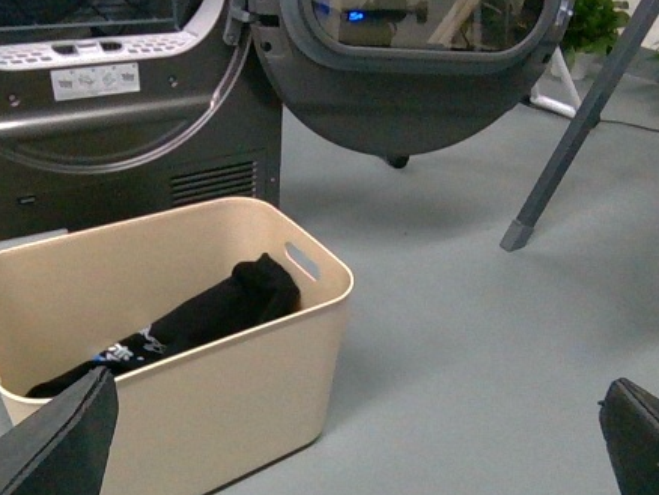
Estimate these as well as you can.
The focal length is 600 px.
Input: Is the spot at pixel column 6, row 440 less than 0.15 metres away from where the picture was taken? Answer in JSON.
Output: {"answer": true}
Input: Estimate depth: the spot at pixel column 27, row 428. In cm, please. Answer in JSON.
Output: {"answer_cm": 7.8}
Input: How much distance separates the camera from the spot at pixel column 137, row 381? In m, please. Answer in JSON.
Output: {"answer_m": 0.507}
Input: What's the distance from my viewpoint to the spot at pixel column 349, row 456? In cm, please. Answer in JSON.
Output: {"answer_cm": 73.6}
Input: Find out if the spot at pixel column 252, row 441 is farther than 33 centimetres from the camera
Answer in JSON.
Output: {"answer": true}
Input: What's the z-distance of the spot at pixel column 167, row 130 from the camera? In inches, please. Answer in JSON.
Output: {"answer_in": 36.2}
